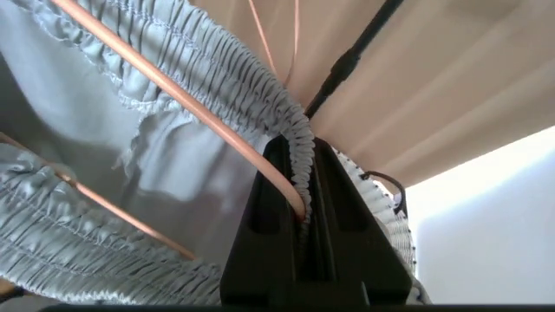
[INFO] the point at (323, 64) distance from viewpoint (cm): 88
